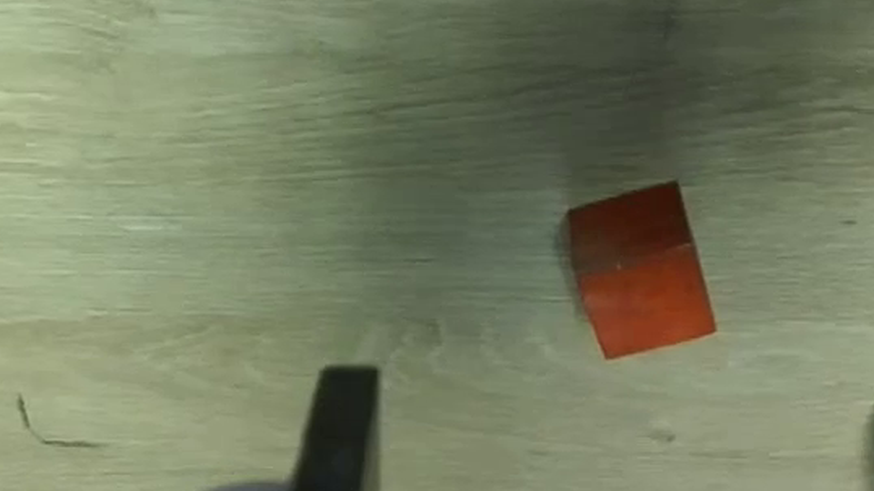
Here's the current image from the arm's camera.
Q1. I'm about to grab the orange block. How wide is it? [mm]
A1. 42 mm

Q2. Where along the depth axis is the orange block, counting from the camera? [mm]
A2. 405 mm

